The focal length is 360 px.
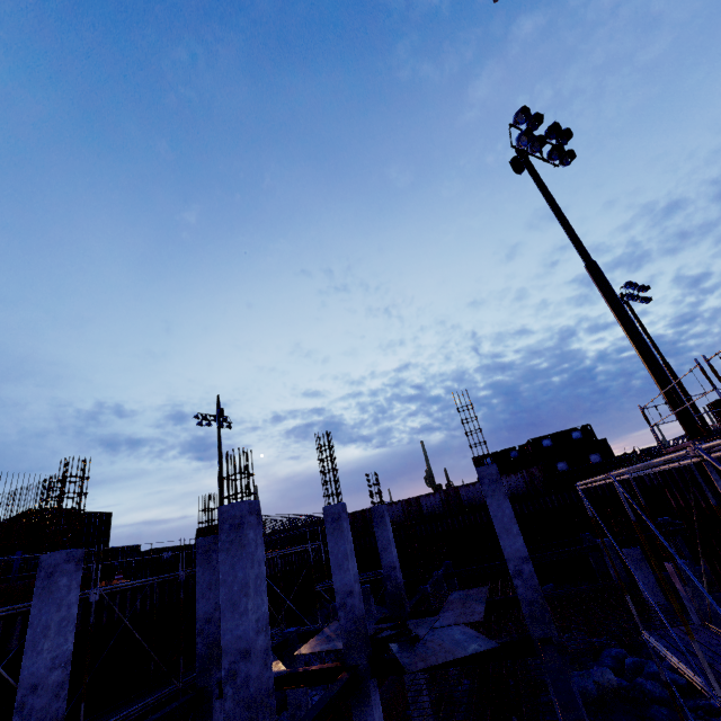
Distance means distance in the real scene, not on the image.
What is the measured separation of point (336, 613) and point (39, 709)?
1500 cm

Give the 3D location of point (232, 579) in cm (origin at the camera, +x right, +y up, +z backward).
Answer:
(-238, -408, -671)

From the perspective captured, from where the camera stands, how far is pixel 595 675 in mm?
12266

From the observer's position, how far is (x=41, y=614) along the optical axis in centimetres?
786

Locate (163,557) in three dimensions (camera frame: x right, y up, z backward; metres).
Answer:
(-17.71, -17.71, -32.47)

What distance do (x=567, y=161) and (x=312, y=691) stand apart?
92.9 ft

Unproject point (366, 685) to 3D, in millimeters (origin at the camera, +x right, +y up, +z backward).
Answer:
(165, -8656, -9602)

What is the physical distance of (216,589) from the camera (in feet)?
40.1

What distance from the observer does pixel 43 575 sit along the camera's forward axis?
8.22 m

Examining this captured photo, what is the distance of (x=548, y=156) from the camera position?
42.5 feet

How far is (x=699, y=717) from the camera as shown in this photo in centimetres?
1105

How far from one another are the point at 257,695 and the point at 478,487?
32474 mm

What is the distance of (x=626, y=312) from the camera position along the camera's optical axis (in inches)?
404

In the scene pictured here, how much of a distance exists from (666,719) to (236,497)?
14935mm

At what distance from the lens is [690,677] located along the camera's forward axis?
7.58 m

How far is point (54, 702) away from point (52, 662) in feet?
2.35

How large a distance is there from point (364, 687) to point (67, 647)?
7.17 meters

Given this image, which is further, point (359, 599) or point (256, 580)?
point (359, 599)

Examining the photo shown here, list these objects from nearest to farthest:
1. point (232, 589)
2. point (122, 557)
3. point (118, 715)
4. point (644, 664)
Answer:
1. point (232, 589)
2. point (118, 715)
3. point (644, 664)
4. point (122, 557)

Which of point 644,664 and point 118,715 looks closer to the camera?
point 118,715

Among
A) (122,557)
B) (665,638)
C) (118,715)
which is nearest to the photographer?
(665,638)

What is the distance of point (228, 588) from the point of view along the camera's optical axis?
667 centimetres

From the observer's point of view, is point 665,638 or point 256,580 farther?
point 665,638
